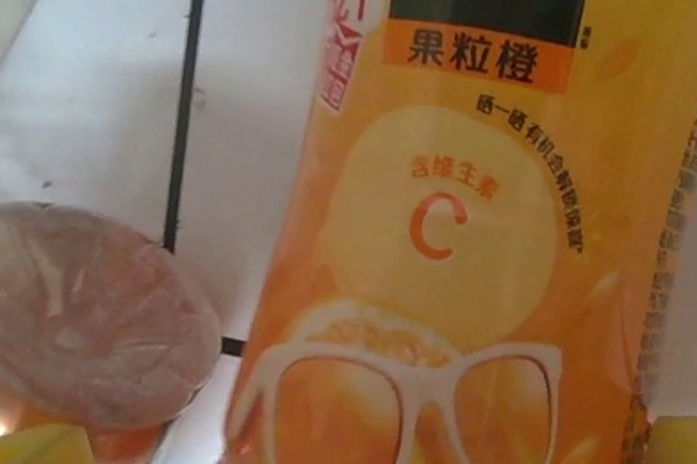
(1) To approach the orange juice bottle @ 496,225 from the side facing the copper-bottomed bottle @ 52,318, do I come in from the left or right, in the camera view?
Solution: left
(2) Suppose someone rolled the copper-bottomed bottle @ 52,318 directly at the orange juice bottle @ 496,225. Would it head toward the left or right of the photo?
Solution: right
